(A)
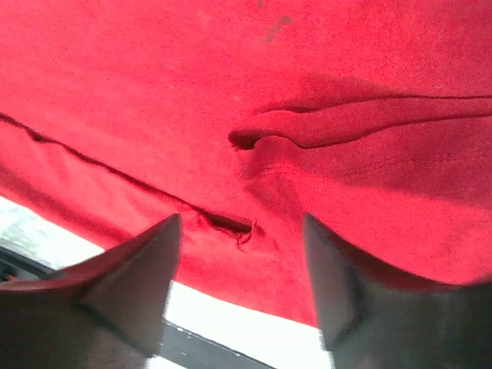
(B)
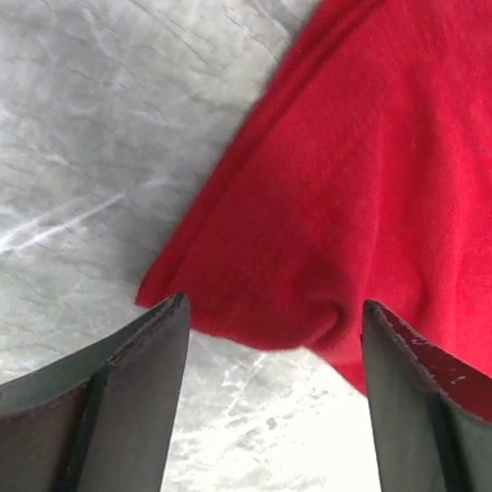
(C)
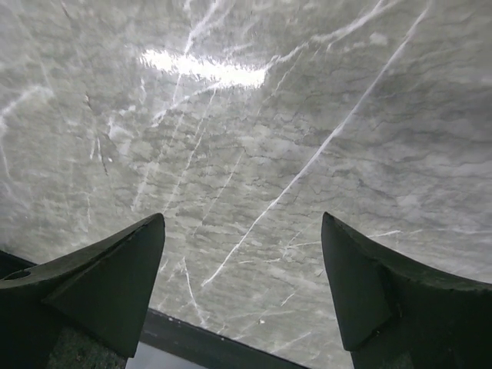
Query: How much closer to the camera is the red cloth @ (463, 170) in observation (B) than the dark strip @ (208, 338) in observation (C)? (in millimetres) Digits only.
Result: 228
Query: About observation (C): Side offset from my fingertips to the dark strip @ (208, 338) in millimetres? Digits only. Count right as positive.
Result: -57
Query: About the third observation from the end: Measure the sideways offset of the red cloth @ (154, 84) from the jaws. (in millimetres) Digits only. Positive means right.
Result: -53
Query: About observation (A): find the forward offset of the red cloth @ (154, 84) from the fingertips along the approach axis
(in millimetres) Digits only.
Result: 76
